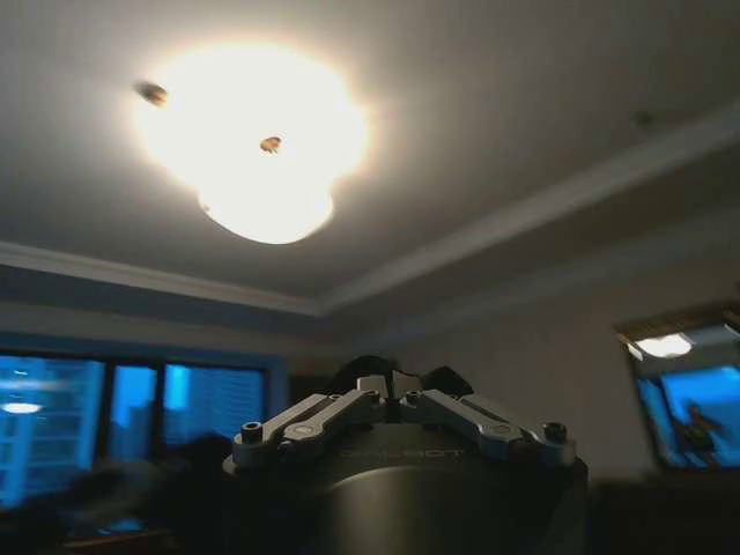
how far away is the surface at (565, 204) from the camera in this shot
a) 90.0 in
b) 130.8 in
a) 90.0 in
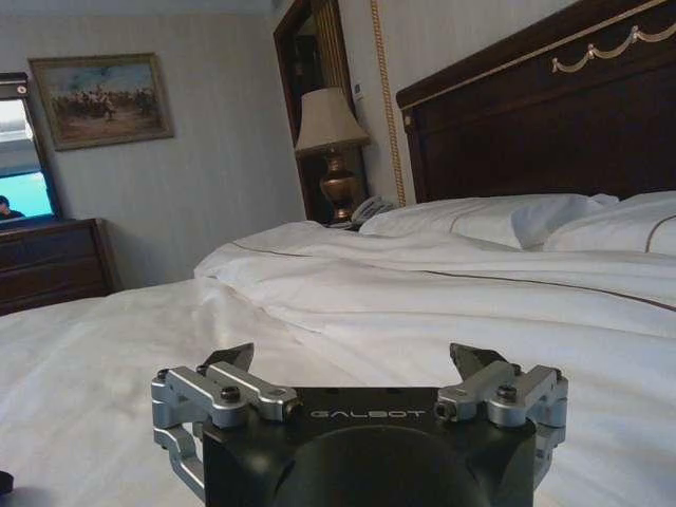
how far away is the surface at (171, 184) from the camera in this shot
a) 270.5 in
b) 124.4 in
b) 124.4 in
